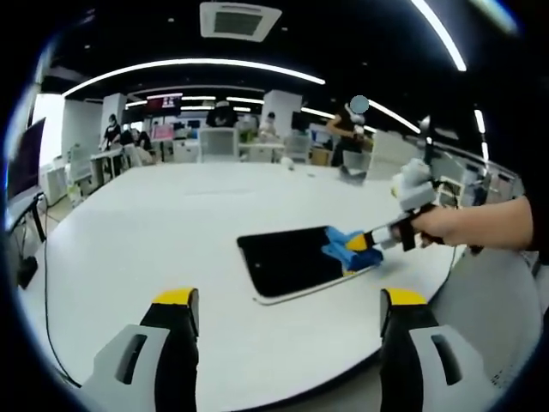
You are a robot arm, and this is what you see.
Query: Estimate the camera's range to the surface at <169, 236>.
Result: It's roughly 31.3 centimetres from the lens.
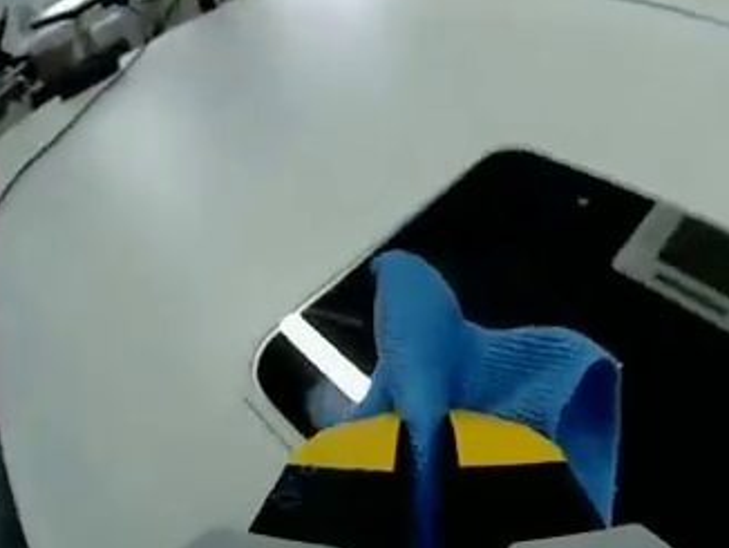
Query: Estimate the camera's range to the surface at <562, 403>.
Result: It's roughly 9.7 centimetres from the lens.
